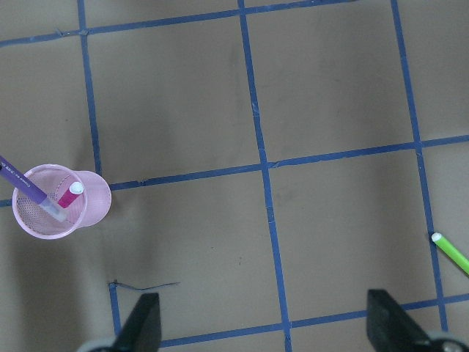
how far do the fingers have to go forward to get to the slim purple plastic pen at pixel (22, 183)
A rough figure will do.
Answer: Something like 19 cm.
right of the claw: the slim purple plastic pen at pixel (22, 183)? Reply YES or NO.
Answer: NO.
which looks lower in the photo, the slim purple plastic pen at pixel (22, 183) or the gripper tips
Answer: In the photo, the gripper tips appear lower than the slim purple plastic pen at pixel (22, 183).
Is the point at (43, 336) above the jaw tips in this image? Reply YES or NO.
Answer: NO.
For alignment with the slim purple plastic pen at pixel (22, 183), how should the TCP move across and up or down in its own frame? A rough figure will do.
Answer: The gripper should go 23 cm left and 3 cm up.
